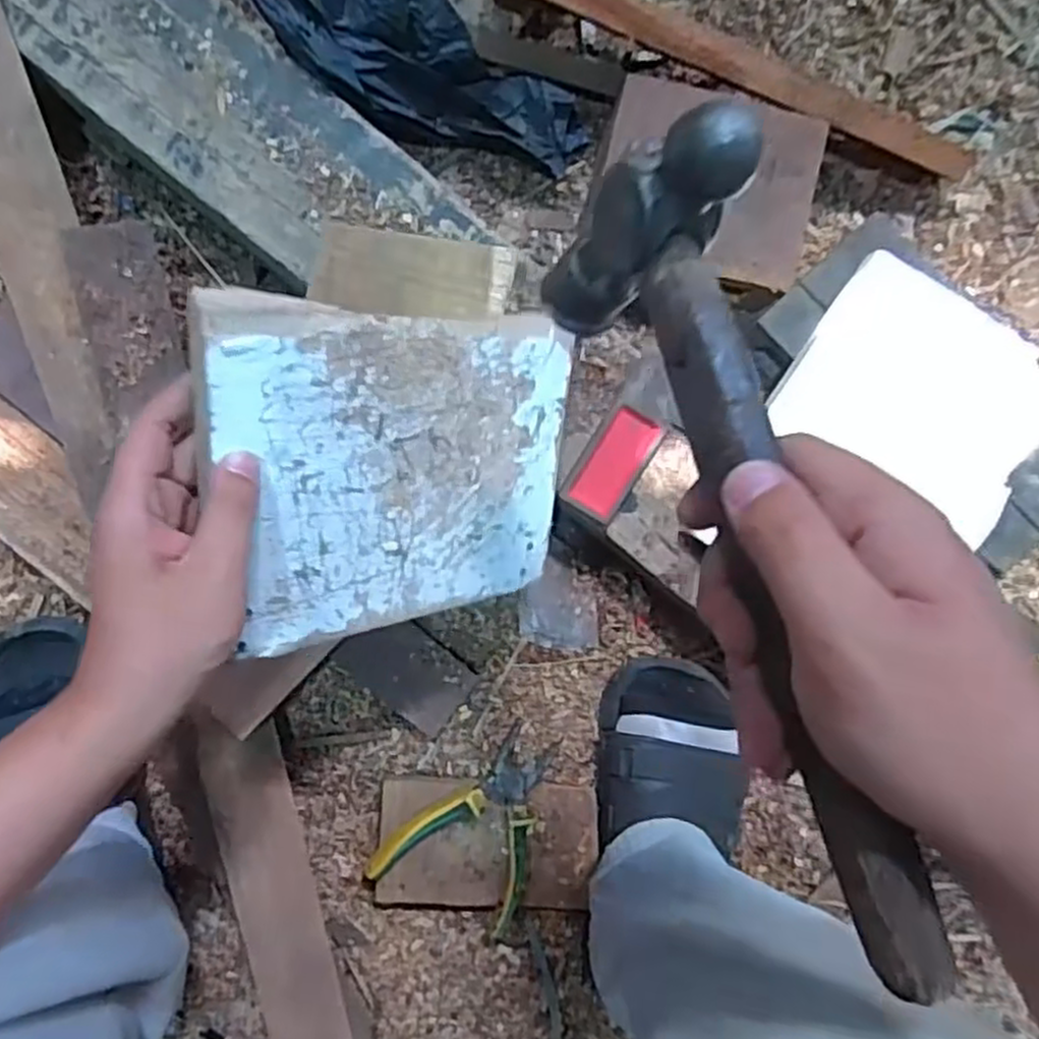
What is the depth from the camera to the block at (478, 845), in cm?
61.0
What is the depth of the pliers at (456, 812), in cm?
60.4
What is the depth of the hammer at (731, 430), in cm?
25.5
